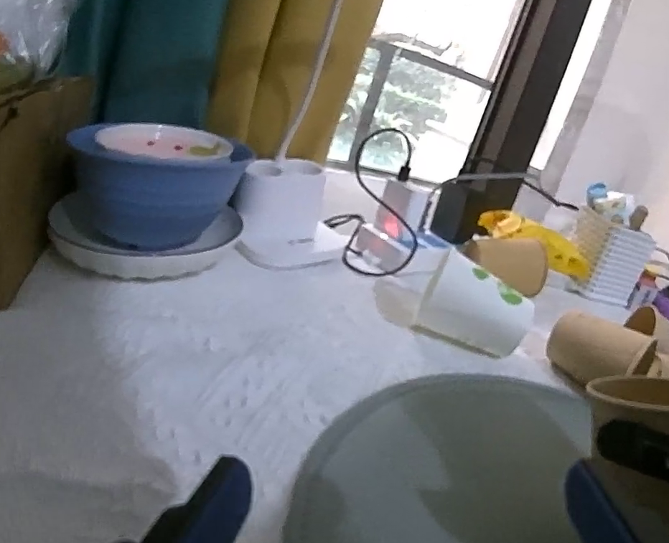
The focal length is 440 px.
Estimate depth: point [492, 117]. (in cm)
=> 59.1 cm.
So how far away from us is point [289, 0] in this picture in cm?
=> 34.9 cm.
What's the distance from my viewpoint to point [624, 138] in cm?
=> 204.6 cm.
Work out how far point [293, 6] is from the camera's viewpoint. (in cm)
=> 35.2 cm.
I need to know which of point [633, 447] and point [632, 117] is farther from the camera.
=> Point [632, 117].
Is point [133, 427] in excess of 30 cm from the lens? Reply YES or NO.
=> NO.
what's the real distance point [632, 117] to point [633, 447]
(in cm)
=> 251.4 cm.
